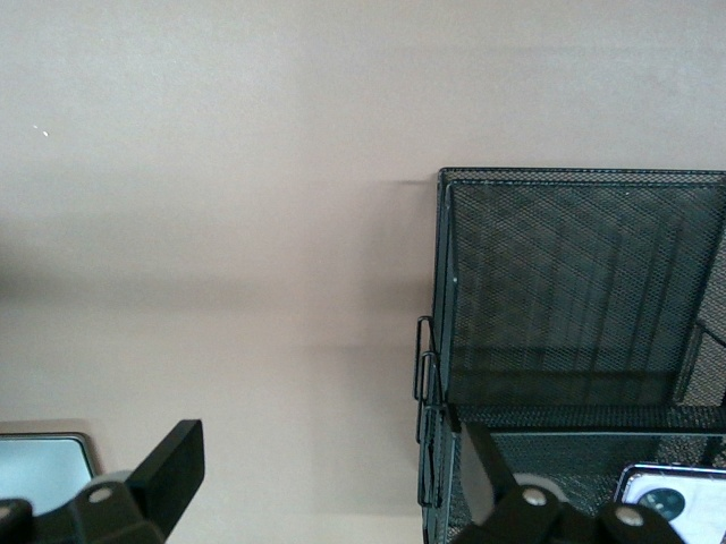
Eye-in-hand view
How far are the fingers' ends from the phone at <686, 495>?
1: 19.4 cm
2: 13.7 cm
3: 27.4 cm
3
